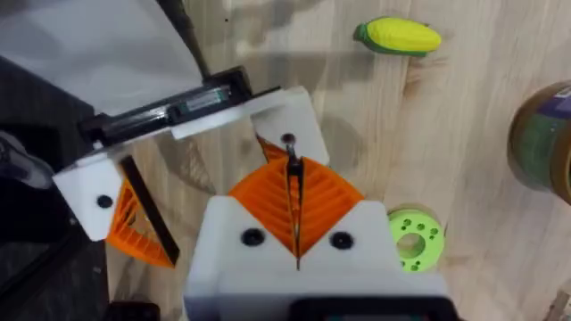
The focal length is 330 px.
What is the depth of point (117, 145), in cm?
21.9
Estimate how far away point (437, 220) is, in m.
0.431
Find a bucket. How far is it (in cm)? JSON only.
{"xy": [544, 134], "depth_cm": 34.1}
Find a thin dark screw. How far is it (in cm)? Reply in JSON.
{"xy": [288, 140], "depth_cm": 21.5}
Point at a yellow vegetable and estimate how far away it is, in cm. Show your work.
Pixel: (397, 36)
Edge pixels: (354, 32), (441, 40)
Apparent size = sqrt((441 - 354)^2 + (40 - 32)^2) = 87 px
True size ≈ 8.9 cm
Depth = focal length * true size / apparent size = 330 * 8.9 / 87 = 33.8 cm
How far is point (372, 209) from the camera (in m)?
0.139
